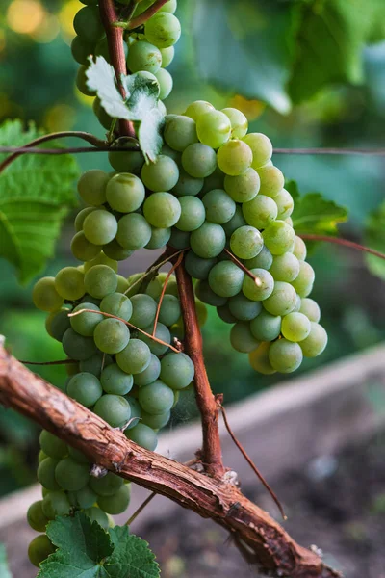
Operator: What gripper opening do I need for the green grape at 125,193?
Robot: 1.4 centimetres.
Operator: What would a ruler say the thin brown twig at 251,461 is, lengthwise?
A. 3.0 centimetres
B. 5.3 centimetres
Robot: B. 5.3 centimetres
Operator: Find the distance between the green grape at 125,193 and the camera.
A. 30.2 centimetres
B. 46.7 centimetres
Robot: A. 30.2 centimetres
